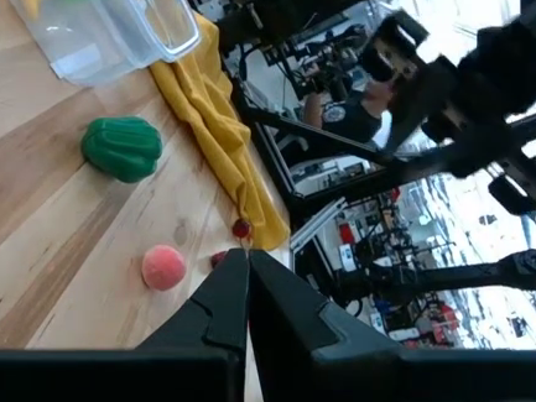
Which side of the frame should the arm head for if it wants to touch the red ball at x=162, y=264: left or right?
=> left
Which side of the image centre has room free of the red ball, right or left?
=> right
